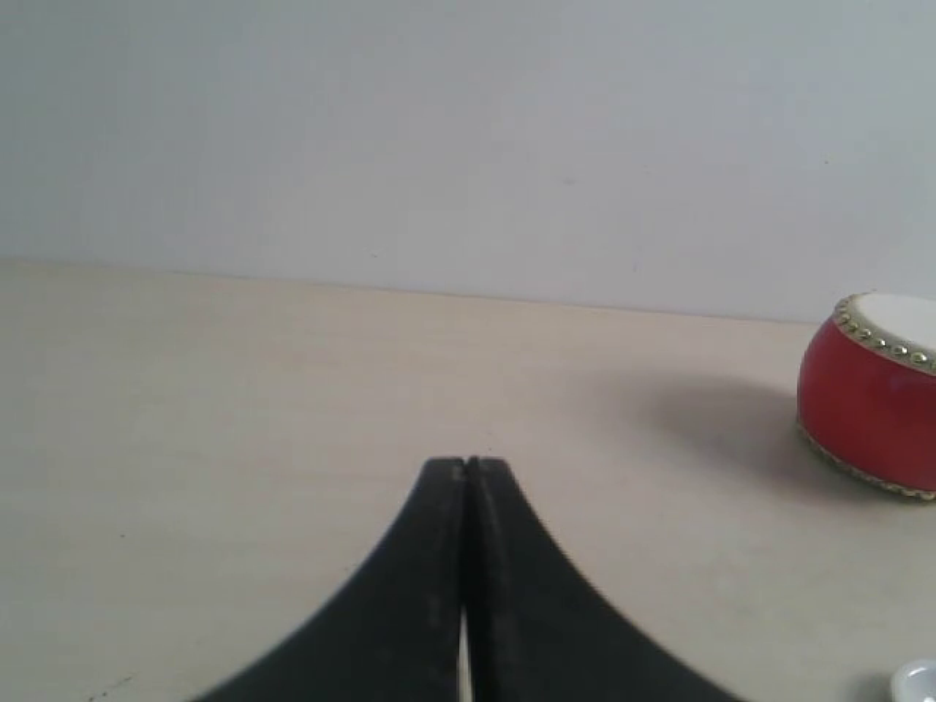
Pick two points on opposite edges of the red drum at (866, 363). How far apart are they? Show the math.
True size ≈ 13.1 cm
Edge pixels: (866, 294), (866, 480)
Size in the image = 480 - 294 = 186 px
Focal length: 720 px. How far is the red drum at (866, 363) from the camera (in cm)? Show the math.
Depth = focal length × true size / size in the image = 720 × 13.1 / 186 = 50.7 cm
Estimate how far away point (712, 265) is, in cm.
71.0
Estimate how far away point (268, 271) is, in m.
0.70
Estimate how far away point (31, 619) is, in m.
0.33
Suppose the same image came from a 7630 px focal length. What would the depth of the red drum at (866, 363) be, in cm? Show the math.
Depth = focal length × true size / size in the image = 7630 × 13.1 / 186 = 537.4 cm
